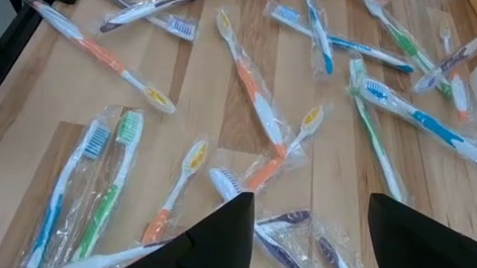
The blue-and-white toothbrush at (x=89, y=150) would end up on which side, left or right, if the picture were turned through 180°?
Right

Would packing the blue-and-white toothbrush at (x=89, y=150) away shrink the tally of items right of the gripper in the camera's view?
No

